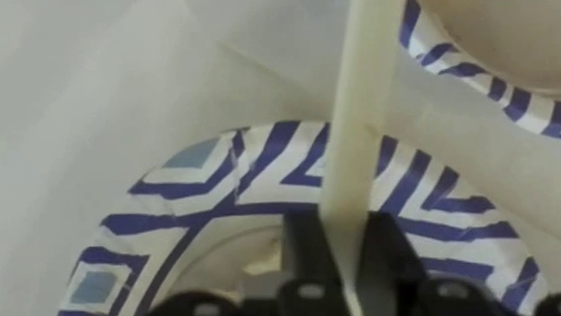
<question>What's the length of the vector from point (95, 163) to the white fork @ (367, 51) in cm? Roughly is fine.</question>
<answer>Best guess: 13cm.</answer>
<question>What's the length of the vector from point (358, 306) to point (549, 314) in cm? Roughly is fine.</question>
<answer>Best guess: 5cm.</answer>
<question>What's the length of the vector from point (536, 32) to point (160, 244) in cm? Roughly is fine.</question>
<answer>Best guess: 17cm.</answer>
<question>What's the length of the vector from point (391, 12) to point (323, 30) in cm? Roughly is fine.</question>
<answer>Best guess: 13cm.</answer>
